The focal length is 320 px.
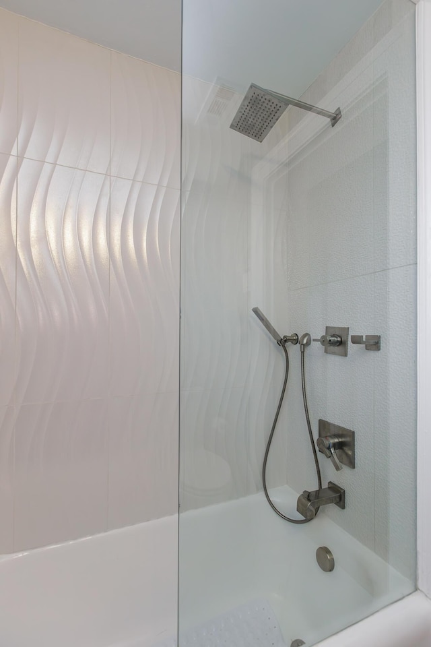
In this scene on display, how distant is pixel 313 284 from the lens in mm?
946

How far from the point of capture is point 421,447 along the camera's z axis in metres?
0.82

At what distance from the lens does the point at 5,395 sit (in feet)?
3.58

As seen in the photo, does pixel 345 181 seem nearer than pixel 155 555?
Yes

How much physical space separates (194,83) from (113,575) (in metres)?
1.61

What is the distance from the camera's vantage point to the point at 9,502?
110 cm

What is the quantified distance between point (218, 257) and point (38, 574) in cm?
124

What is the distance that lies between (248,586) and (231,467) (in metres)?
0.27

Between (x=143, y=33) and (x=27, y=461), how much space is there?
164 centimetres

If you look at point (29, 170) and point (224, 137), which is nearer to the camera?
point (224, 137)

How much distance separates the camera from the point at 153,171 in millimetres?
1317

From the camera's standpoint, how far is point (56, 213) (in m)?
1.16

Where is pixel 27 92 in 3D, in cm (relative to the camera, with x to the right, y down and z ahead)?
(-67, -83, 113)

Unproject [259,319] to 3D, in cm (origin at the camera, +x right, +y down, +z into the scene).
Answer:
(12, -1, 89)

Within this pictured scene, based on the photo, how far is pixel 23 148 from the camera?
1.12 m

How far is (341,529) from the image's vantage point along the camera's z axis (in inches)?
35.3

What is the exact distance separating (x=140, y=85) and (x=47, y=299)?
0.96 m

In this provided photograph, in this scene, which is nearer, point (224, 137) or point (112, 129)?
point (224, 137)

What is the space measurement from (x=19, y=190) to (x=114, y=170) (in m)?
0.35

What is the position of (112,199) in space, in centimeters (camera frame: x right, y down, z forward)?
(-41, -49, 125)

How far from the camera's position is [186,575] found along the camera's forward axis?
0.76 m
